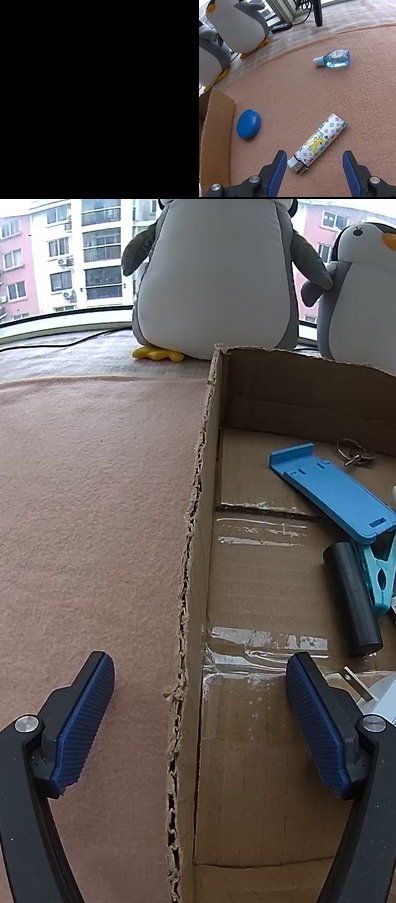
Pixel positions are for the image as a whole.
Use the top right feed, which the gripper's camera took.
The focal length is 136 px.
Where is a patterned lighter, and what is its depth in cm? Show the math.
Position in the image: (319, 143)
Opposite edges: (292, 170), (340, 118)
Apparent size = √((340 - 292)² + (170 - 118)²) = 71 px
Real size ≈ 8.2 cm
Distance = focal length · real size / apparent size = 136 · 8.2 / 71 = 15.7 cm
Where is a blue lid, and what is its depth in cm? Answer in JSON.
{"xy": [249, 124], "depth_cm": 19.7}
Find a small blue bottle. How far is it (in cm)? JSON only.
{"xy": [335, 59], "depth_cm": 17.9}
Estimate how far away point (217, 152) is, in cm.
17.8
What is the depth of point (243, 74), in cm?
28.9
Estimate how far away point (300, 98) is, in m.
0.194
